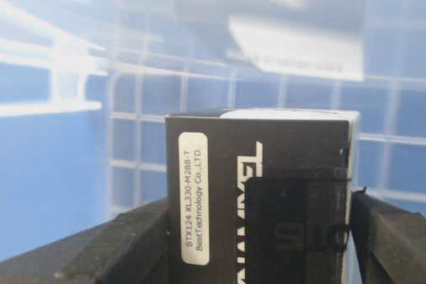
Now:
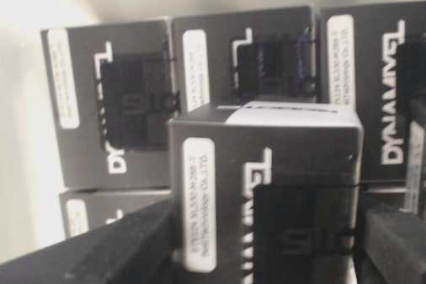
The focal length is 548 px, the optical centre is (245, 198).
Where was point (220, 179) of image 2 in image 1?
moved
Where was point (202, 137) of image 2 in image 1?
moved
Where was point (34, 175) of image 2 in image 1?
out of view
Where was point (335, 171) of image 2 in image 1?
moved
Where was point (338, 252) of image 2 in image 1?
moved
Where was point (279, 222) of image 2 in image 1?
moved
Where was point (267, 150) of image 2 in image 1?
moved
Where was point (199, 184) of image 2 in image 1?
moved
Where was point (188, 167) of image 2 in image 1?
moved
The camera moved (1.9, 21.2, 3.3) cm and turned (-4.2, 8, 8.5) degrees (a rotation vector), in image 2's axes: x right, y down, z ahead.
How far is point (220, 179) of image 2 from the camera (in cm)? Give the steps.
Match in image 1: it moved, so can't triangulate
Estimated depth: about 13.8 cm
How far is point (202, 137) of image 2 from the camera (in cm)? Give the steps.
Match in image 1: it moved, so can't triangulate
Estimated depth: about 13.5 cm
